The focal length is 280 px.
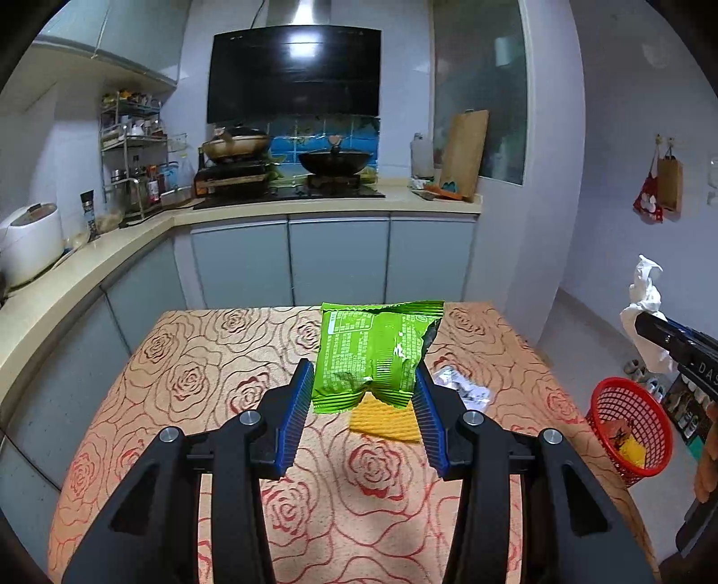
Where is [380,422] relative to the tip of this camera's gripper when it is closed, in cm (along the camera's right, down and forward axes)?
(2.3, 9.3, 13.6)

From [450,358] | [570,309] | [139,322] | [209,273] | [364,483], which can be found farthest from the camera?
[570,309]

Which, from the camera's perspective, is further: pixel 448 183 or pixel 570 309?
pixel 570 309

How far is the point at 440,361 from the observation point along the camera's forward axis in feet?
1.22

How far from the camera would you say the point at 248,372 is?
339mm

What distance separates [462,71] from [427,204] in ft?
2.49

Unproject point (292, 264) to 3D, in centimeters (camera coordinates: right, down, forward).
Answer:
(-23.8, -12.3, 98.0)

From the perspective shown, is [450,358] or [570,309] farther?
[570,309]

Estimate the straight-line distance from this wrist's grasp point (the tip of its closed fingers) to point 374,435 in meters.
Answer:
0.17

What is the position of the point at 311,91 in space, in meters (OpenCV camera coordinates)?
(-0.225, -0.984, 1.036)

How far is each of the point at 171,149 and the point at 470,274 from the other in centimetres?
162.7

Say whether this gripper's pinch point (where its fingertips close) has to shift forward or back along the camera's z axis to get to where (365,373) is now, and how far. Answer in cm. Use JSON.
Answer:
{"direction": "back", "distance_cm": 2.1}

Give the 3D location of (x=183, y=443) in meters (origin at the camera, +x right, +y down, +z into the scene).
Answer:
(-0.051, 0.042, 0.060)

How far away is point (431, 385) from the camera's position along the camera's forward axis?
0.09m

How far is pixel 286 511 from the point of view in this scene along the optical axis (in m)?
0.18

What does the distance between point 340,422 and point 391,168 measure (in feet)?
4.68

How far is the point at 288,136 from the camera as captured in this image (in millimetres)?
1214

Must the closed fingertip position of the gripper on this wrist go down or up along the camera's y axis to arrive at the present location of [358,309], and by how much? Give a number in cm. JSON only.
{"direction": "up", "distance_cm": 3.0}

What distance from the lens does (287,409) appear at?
0.08 m

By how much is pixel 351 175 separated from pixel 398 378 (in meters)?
1.18

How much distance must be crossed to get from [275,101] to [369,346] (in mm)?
1373

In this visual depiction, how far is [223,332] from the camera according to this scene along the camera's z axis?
16.23 inches

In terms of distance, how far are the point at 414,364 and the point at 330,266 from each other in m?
0.93

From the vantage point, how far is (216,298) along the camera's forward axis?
974 mm

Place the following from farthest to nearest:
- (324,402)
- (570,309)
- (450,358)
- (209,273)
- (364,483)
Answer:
(570,309) → (209,273) → (450,358) → (364,483) → (324,402)

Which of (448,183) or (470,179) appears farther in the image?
(448,183)

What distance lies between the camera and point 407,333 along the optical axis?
12.0 centimetres
